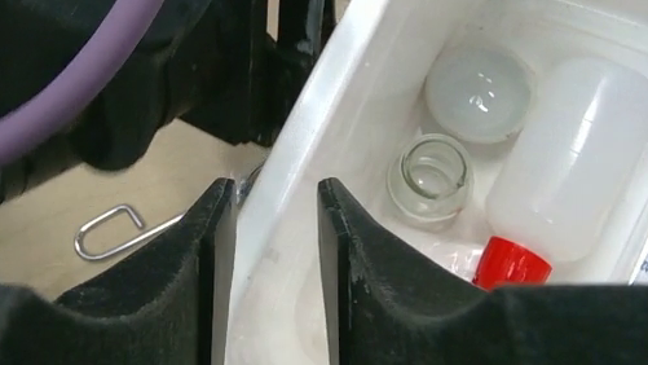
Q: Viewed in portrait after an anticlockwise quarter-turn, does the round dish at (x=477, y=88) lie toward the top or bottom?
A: top
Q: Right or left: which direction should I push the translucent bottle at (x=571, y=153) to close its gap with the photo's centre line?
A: left
